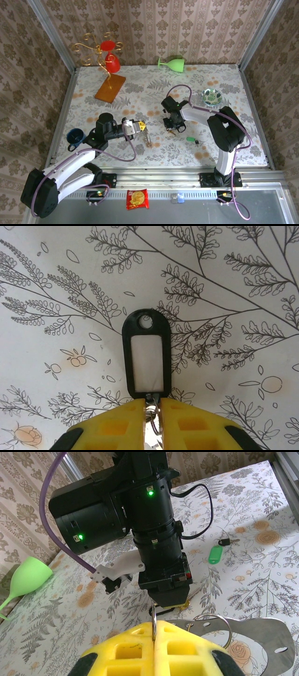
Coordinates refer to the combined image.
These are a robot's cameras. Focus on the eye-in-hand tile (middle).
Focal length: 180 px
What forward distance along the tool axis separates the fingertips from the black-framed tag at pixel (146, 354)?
7 mm.
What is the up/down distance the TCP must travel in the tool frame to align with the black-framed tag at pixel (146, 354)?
27 mm up.
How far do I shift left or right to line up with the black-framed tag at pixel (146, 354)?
3 mm to the left.
